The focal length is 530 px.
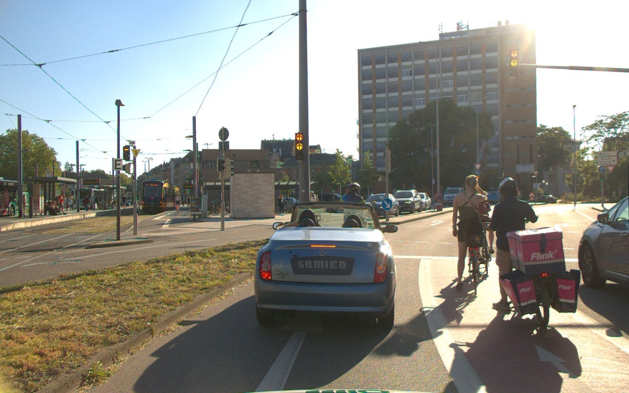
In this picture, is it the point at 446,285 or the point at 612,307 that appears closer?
the point at 612,307

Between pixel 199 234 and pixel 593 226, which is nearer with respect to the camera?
pixel 593 226

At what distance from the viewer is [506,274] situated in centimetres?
683

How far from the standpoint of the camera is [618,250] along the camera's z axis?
26.9 feet

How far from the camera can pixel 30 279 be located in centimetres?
991

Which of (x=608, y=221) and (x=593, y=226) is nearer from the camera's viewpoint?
(x=608, y=221)

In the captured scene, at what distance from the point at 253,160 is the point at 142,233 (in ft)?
165

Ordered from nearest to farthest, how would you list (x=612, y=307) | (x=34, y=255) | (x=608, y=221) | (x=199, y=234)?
(x=612, y=307), (x=608, y=221), (x=34, y=255), (x=199, y=234)

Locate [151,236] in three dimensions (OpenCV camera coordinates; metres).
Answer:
(-6.61, 1.64, 20.84)

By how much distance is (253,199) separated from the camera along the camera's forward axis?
1360 inches

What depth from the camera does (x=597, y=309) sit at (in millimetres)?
7239

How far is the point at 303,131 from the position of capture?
1635 centimetres

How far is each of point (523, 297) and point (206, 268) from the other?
5.83 m

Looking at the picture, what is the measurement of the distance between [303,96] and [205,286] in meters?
9.58

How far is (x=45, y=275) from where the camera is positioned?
10549mm

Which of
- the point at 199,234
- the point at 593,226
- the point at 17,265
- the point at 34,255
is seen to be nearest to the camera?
the point at 593,226

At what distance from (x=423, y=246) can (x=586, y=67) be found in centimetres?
784

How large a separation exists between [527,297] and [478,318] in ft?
2.93

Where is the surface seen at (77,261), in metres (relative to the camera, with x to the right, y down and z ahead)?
(-6.03, 1.61, 13.18)

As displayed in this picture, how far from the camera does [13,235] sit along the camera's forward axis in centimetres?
2368

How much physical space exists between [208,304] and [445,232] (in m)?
15.1

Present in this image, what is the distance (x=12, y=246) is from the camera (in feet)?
58.8

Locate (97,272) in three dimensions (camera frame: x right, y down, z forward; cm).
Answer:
(-403, 137, 959)
